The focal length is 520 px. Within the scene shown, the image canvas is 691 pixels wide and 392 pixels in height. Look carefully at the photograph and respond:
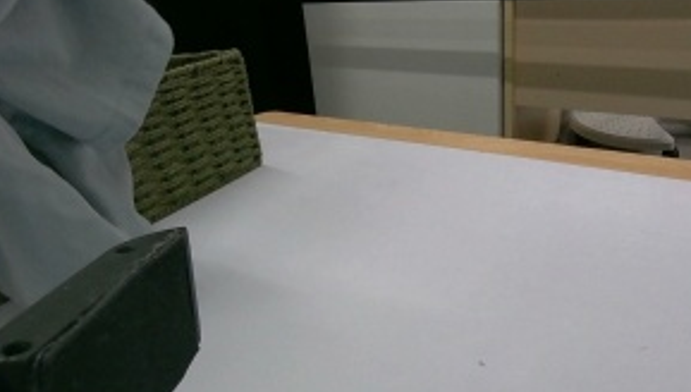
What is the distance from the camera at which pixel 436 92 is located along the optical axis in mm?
1704

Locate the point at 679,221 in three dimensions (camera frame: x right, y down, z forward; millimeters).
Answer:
(245, 18, 355)

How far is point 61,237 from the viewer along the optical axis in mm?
319

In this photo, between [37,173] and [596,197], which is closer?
[37,173]

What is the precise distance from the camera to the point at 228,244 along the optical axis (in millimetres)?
419

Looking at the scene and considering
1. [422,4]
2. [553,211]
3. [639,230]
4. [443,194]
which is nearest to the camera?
[639,230]

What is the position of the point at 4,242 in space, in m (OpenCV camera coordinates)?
(-0.194, 0.027, 0.318)

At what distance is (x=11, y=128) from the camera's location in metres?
0.309

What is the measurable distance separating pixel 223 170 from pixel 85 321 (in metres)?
0.463

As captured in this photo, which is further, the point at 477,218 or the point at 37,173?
the point at 477,218

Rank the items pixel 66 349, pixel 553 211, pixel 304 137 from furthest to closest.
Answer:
pixel 304 137
pixel 553 211
pixel 66 349

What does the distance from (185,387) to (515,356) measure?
177 millimetres

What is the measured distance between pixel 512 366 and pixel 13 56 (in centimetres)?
31.2

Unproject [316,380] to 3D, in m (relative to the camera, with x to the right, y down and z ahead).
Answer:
(-0.014, 0.098, 0.274)

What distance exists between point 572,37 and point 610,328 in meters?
1.341

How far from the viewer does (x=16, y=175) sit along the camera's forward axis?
302 millimetres

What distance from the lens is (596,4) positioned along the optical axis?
1.326 meters

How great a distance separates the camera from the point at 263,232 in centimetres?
43.0

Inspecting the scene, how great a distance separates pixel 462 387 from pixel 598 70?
1395 mm

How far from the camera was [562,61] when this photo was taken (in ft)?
4.772

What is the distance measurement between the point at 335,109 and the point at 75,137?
1.660 metres

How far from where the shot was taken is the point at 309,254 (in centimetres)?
39.0
